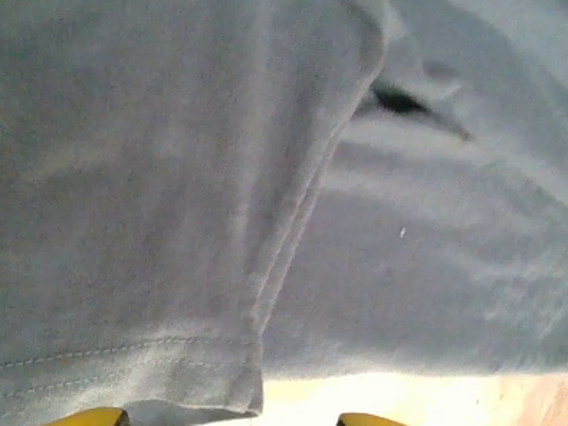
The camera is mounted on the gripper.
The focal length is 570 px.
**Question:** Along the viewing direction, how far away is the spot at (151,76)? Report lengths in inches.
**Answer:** 5.5 in.

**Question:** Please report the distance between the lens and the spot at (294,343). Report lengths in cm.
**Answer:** 19.1 cm.

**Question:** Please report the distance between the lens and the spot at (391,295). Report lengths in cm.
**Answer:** 22.8 cm.

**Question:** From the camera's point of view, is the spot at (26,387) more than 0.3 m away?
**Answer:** No.

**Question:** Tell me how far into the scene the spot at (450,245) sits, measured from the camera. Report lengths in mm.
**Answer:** 254 mm.

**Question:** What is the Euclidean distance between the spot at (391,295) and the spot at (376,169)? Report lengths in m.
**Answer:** 0.053 m.

